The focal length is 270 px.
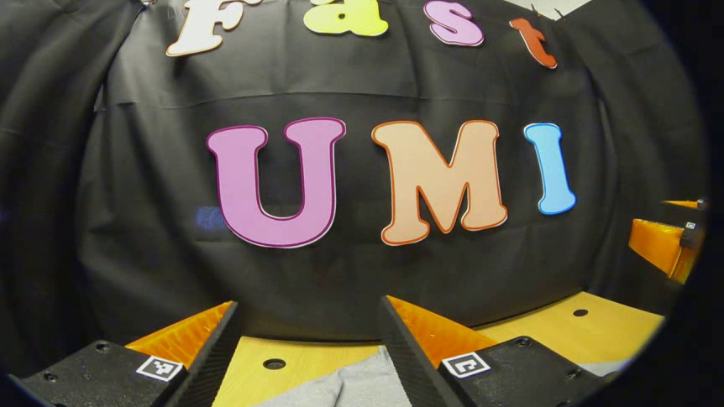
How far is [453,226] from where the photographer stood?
61.5 cm

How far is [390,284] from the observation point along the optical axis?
60.8 centimetres

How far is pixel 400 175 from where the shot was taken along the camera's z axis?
58.1 cm

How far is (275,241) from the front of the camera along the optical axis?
55.4 cm

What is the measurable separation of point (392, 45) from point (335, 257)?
62.0cm

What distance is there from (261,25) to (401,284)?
845 millimetres

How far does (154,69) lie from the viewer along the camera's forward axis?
476 mm

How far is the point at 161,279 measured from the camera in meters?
0.499

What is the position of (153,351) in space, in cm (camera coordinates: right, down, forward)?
(-7.7, 7.1, 6.7)

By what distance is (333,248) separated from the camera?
1.889 ft

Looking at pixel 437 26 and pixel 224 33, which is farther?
pixel 437 26

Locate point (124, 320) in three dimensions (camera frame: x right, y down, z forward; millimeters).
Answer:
(-584, 374, 429)

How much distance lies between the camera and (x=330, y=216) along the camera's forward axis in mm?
558

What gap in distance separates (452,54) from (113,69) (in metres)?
0.984

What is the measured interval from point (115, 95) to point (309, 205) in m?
0.638

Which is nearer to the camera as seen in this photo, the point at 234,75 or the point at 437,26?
the point at 234,75

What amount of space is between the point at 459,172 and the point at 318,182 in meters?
0.327

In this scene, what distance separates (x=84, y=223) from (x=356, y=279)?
706 millimetres

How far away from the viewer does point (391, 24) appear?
59.9 centimetres

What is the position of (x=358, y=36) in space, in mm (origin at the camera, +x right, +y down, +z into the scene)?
(14, -491, 579)
